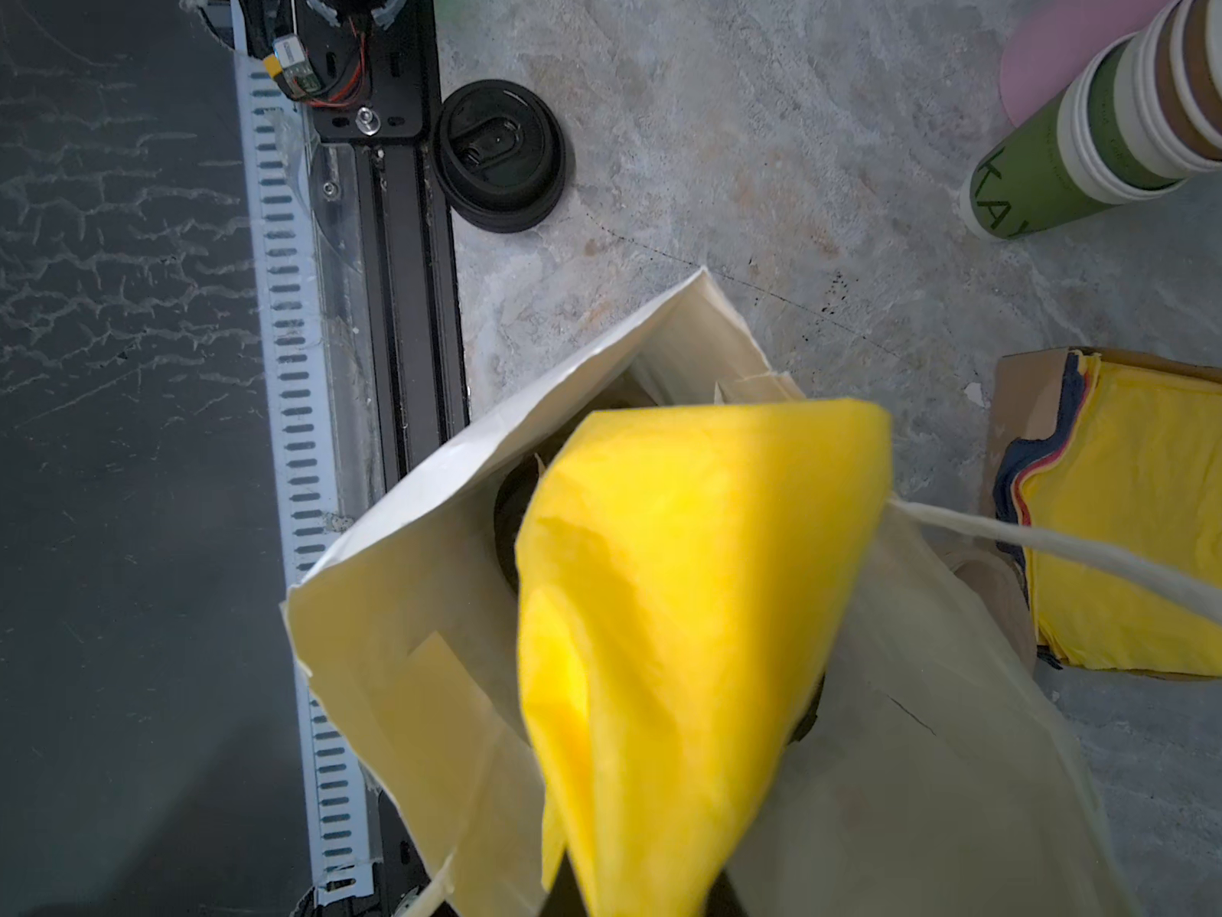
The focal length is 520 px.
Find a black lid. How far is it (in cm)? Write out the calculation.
Position in the image: (500, 158)
Edges: (441, 184), (558, 126)
Apparent size = sqrt((558 - 441)^2 + (184 - 126)^2) = 131 px
Physical size: about 8.9 cm
Depth = focal length * physical size / apparent size = 520 * 8.9 / 131 = 35.3 cm
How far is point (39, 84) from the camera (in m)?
0.330
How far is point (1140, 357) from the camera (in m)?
0.370
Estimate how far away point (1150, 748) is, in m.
0.455
